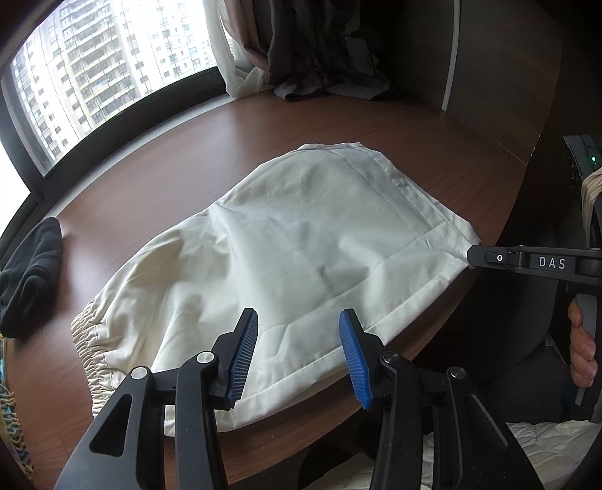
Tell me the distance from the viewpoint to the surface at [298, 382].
The camera's distance to the surface at [298, 382] comes out to 13.2 cm.
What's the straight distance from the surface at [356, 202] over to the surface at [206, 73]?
The surface at [356, 202] and the surface at [206, 73] sit about 63.4 cm from each other.
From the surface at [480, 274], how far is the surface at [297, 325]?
Measured in 3D, the distance from the surface at [480, 274] to the surface at [297, 325] is 19.5 cm.
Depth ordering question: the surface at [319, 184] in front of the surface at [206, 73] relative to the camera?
yep
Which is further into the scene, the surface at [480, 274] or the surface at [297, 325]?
Of the two, the surface at [480, 274] and the surface at [297, 325], the farther is the surface at [480, 274].
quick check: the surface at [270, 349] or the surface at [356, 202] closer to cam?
The nearer to the camera, of the surface at [270, 349] and the surface at [356, 202], is the surface at [270, 349].
